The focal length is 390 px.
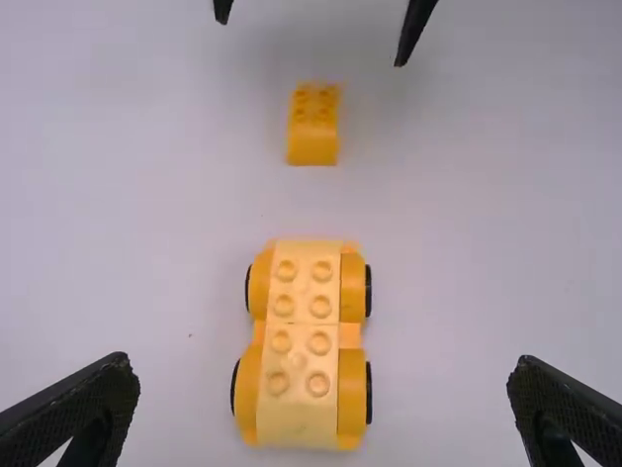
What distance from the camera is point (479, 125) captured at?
255 millimetres

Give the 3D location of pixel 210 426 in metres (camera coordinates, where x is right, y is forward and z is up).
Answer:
(-0.048, 0.184, -0.092)

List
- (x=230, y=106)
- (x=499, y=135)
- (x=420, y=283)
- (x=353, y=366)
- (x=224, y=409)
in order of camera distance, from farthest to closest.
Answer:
(x=230, y=106) → (x=499, y=135) → (x=420, y=283) → (x=224, y=409) → (x=353, y=366)

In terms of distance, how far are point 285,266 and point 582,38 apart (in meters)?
0.294

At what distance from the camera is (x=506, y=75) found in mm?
275

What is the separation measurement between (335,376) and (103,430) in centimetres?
9.0

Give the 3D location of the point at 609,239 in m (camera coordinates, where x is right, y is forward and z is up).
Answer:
(0.168, 0.211, -0.004)

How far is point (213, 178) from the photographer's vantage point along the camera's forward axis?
0.825 ft

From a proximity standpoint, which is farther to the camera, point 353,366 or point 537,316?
point 537,316

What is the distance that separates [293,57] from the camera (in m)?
0.300

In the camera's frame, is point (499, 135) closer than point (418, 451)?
No

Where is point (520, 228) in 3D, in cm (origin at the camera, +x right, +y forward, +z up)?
(12.1, 21.9, 0.3)

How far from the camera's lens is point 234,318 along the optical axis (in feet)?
0.681

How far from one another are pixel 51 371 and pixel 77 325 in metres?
0.025

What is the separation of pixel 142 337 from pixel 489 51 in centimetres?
30.7

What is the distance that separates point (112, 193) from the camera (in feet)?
0.827

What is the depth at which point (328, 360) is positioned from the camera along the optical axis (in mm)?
155

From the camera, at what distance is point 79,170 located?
0.263m

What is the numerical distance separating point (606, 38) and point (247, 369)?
345mm

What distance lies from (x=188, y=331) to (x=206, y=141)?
0.426 feet

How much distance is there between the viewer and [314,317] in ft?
0.541

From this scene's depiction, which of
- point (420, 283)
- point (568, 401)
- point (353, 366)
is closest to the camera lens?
point (568, 401)

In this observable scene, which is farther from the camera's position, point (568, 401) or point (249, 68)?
point (249, 68)
